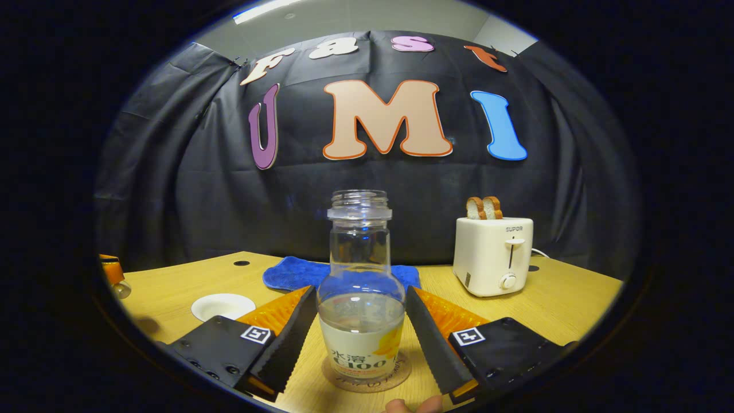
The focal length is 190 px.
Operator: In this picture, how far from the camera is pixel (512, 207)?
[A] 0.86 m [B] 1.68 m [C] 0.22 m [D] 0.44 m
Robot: [D]
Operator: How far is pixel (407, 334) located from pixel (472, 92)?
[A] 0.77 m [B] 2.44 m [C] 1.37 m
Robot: [A]
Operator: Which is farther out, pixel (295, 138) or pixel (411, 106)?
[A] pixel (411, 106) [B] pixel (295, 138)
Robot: [B]
